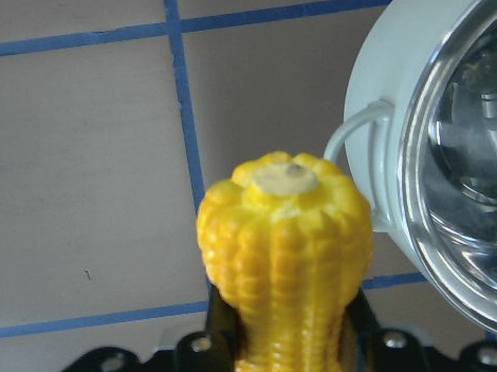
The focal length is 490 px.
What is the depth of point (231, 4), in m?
0.361
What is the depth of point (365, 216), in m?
0.130
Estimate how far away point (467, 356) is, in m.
0.105
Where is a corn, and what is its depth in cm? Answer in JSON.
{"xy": [284, 228], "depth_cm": 12.2}
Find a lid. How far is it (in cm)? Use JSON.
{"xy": [491, 145], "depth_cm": 34.4}
